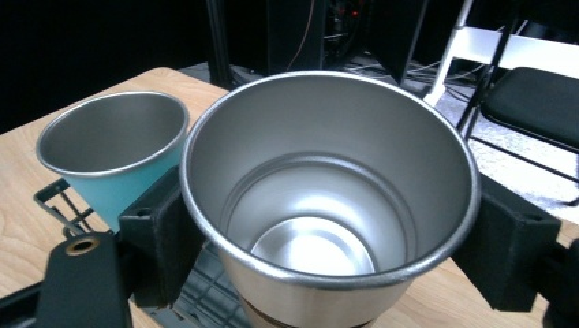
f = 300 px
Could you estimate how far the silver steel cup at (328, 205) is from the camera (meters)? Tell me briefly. The silver steel cup at (328, 205) is at a depth of 0.125 meters.
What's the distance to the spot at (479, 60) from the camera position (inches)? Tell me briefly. Relative to the camera, the spot at (479, 60) sits at a depth of 57.3 inches.
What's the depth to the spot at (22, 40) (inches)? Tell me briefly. The distance from the camera to the spot at (22, 40) is 35.4 inches.
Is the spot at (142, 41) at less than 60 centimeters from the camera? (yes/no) No
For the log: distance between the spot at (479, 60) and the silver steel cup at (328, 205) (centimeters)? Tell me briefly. The distance from the spot at (479, 60) to the silver steel cup at (328, 205) is 170.6 centimeters.
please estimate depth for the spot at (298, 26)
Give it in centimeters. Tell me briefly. The distance between the lens and the spot at (298, 26) is 135.6 centimeters.
